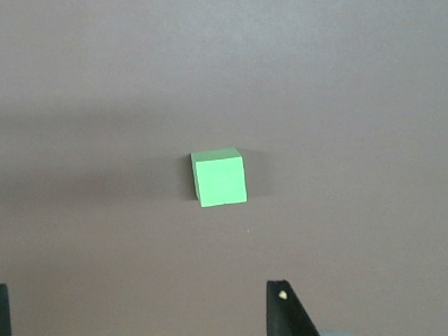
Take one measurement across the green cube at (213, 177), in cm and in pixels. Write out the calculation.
Physical span ~ 6.1 cm
Edges: (195, 180), (243, 174)
Span in the image = sqrt((243 - 195)**2 + (180 - 174)**2) = 48 px
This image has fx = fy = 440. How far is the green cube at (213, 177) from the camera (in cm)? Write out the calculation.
Depth = focal length * physical span / span in the image = 440 * 6.1 / 48 = 55.9 cm
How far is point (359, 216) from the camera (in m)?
0.617
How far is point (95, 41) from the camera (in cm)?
57.8
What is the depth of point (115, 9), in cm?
57.2
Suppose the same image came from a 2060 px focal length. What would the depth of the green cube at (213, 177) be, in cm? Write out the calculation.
Depth = focal length * physical span / span in the image = 2060 * 6.1 / 48 = 261.8 cm
